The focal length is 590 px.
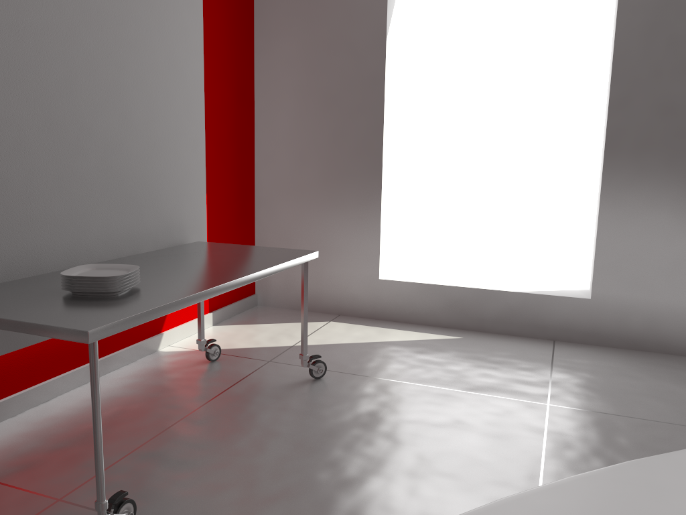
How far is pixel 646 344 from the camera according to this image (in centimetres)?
368

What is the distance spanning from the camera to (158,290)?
205 centimetres

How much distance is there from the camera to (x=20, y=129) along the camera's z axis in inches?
86.7

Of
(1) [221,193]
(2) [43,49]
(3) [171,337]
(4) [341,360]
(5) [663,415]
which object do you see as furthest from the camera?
(1) [221,193]

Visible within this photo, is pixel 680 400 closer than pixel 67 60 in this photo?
No

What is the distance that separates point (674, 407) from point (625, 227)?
1.19 meters

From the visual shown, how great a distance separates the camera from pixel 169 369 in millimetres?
3218

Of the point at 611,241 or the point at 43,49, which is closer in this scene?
the point at 43,49

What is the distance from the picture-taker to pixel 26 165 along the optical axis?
7.35 feet

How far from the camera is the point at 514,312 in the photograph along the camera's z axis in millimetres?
3935

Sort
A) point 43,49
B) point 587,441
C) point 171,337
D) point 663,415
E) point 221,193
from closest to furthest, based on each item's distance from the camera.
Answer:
1. point 43,49
2. point 587,441
3. point 663,415
4. point 171,337
5. point 221,193

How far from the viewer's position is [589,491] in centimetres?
49

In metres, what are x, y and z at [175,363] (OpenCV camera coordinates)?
(-0.93, 0.59, 3.30)

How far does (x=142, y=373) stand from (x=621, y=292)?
2.87 m

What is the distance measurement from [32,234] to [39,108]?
0.48 metres

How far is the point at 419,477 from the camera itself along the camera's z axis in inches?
85.7

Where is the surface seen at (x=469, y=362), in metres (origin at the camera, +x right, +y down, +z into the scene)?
(0.73, 0.60, 3.42)

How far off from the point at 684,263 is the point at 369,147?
2095mm

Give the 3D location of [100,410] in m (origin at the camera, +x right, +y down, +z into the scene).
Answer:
(-0.69, 0.43, 1.68)

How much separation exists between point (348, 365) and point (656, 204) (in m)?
2.07

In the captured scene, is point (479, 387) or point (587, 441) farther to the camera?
point (479, 387)

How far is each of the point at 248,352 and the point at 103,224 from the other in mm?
1238

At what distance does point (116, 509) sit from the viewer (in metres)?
1.79
